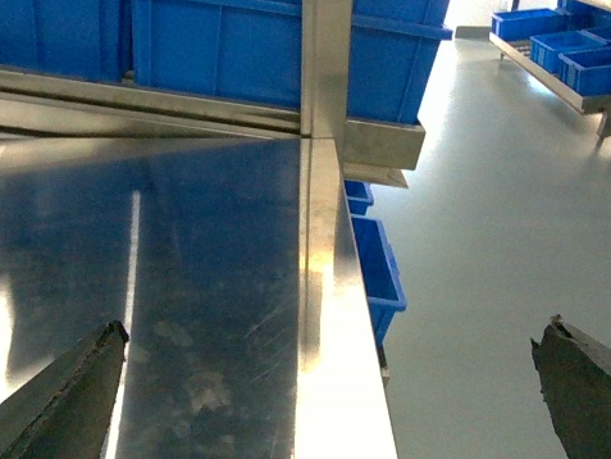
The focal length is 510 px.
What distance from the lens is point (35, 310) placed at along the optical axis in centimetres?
41.4

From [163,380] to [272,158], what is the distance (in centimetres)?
39.7

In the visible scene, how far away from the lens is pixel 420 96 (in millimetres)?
799

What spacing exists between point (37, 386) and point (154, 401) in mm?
283

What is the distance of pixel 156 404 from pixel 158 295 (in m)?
0.12

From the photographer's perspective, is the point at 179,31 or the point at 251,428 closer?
the point at 251,428

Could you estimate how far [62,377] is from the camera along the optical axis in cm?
8.2

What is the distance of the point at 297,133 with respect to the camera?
0.78m

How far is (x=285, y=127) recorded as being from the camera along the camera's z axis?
78.5cm

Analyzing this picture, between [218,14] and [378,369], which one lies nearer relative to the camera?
[378,369]

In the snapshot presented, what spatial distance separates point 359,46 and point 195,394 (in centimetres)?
58.7

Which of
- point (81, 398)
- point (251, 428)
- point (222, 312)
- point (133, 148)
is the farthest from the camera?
point (133, 148)

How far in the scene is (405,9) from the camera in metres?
0.74

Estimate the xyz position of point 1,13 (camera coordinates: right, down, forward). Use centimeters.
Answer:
(-47.4, -33.8, 77.1)

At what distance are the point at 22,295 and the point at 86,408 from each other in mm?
401

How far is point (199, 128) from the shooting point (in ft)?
2.48

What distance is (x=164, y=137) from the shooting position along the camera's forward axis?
75.6 cm

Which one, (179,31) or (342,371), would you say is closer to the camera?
(342,371)

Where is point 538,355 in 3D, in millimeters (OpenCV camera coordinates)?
(46, 25, 104)

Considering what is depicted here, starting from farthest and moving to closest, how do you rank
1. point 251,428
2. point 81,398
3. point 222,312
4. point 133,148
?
1. point 133,148
2. point 222,312
3. point 251,428
4. point 81,398

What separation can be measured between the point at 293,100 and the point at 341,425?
1.890 ft

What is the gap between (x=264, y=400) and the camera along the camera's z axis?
34.6 centimetres

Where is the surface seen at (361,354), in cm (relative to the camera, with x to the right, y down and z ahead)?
(4.2, 9.4, 38.8)
